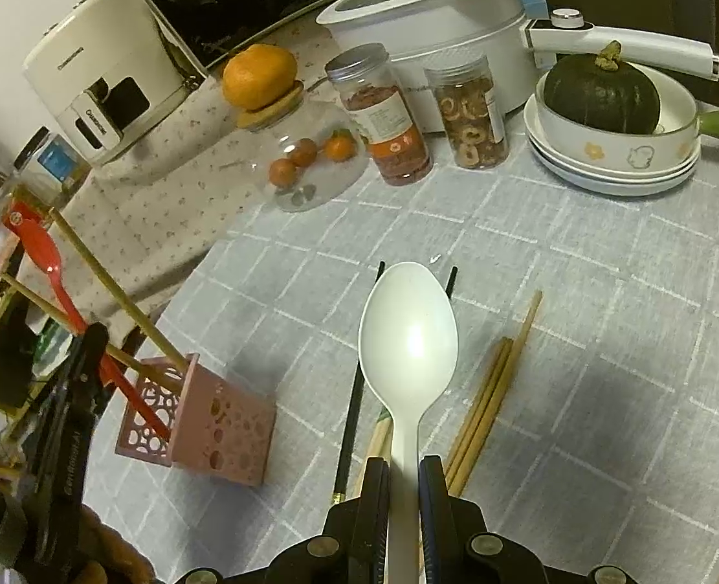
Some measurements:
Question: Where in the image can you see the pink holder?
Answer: x=208, y=423

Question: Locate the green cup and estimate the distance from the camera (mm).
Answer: I can't spot any green cup.

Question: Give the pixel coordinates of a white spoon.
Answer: x=408, y=353

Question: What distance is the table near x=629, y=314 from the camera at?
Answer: 234 mm

